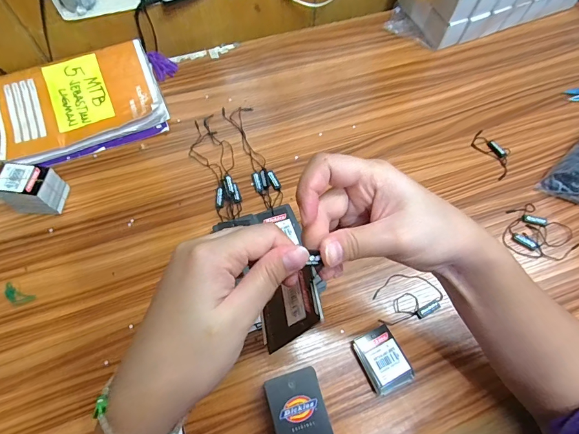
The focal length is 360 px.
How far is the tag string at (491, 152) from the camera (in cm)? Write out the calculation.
Endpoints: (475, 134), (507, 174)
True span ≈ 7.0 cm
Span in pixels = √((507 - 475)² + (174 - 134)²) = 51 px
Distance = focal length · true span / span in pixels = 360 · 7.0 / 51 = 49.4 cm
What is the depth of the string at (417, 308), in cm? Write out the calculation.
Endpoints: (371, 298), (443, 298)
True span ≈ 8.0 cm
Span in pixels = 443 - 371 = 72 px
Distance = focal length · true span / span in pixels = 360 · 8.0 / 72 = 40.0 cm
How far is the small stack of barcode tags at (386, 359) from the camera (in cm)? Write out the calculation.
Endpoints: (367, 332), (397, 388)
True span ≈ 6.5 cm
Span in pixels = √((397 - 367)² + (388 - 332)²) = 64 px
Distance = focal length · true span / span in pixels = 360 · 6.5 / 64 = 36.6 cm
